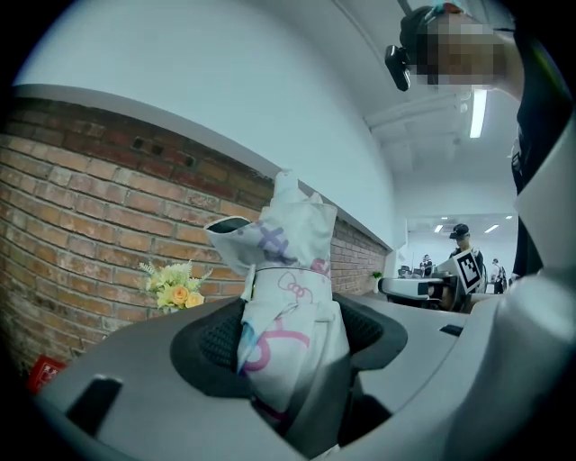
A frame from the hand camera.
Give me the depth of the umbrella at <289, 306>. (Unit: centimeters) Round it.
7 centimeters

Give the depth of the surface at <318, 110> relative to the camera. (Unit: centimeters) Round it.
60 centimeters

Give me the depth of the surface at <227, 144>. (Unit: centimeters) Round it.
34 centimeters

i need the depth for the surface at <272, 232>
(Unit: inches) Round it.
3 inches

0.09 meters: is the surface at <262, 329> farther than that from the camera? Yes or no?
no

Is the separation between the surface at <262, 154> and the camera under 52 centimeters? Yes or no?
yes

